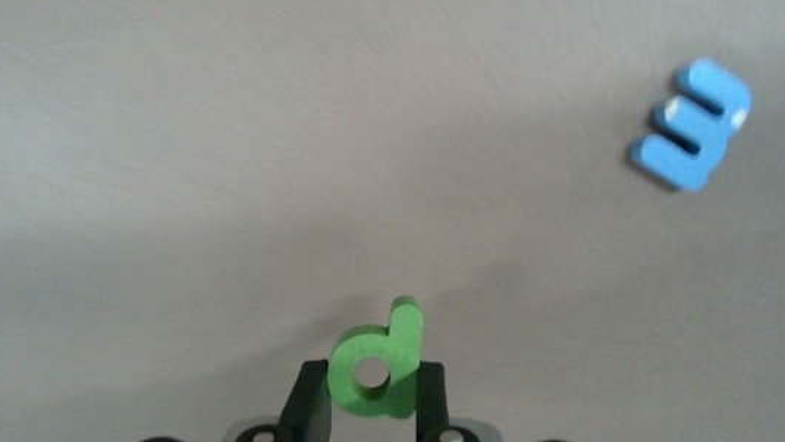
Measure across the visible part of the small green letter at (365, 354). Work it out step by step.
Real size ≈ 2.2 cm
Endpoints: (333, 351), (418, 360)
Size in the image = √((418 − 333)² + (360 − 351)²) = 85 px
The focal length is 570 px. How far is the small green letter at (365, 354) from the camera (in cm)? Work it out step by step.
Distance from the camera = focal length × real size / size in the image = 570 × 2.2 / 85 = 14.8 cm
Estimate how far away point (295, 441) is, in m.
0.12
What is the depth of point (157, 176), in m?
0.19
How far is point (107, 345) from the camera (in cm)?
19.4
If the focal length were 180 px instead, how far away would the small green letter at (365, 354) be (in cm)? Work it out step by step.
Distance from the camera = focal length × real size / size in the image = 180 × 2.2 / 85 = 4.7 cm
